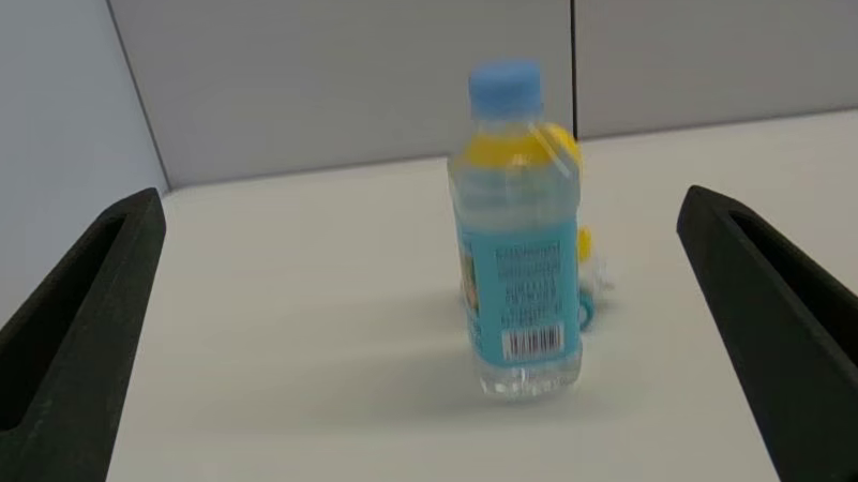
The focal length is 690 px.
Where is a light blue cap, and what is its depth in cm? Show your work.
Location: (503, 79)
Opposite edges: (469, 91), (541, 88)
Span in pixels = sqrt((541 - 469)**2 + (91 - 88)**2) = 72 px
True span ~ 3.2 cm
Distance = focal length * true span / span in pixels = 690 * 3.2 / 72 = 30.7 cm
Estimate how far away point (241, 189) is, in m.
0.690
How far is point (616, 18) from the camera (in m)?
0.592
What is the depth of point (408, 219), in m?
0.579
